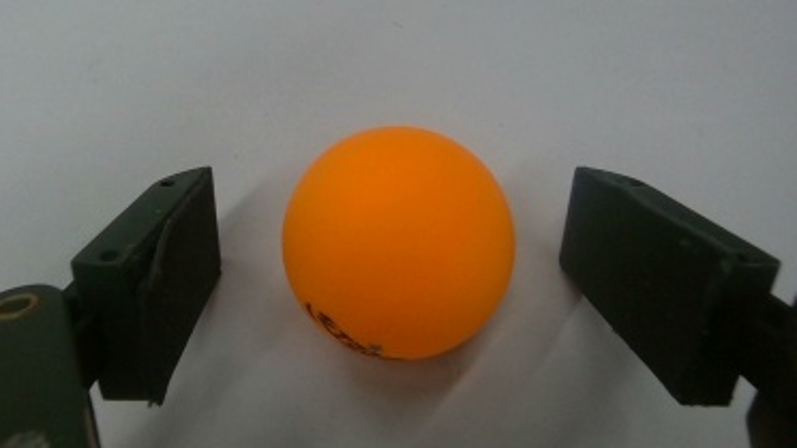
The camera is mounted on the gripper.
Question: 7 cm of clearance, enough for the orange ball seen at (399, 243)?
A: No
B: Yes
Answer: B

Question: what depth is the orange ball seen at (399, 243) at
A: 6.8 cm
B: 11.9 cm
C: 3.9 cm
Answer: A

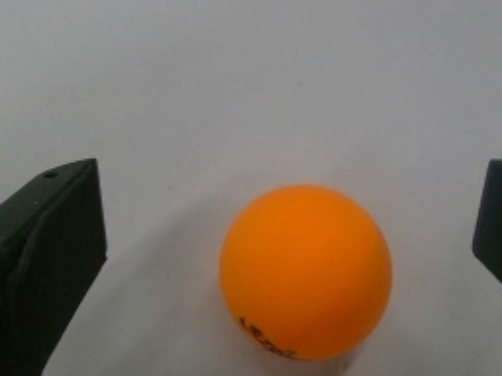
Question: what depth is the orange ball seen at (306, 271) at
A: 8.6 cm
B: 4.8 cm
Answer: A

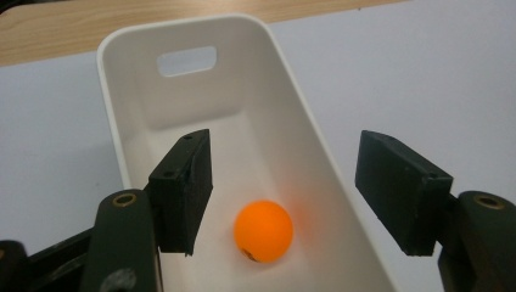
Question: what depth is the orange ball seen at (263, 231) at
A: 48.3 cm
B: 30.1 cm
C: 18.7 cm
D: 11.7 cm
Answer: C

